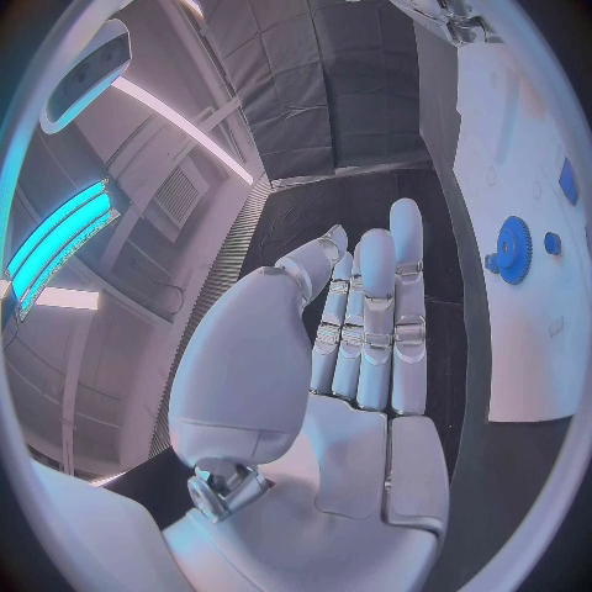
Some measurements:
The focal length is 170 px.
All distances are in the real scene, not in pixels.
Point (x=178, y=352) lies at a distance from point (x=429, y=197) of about 193.8 cm.
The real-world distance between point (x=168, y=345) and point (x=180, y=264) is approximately 71.5 cm.
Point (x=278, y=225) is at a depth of 115.9 cm.
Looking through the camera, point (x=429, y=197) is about 75.1 cm away.
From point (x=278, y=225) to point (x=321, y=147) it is 55.9 cm.
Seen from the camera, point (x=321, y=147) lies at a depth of 101.1 cm.
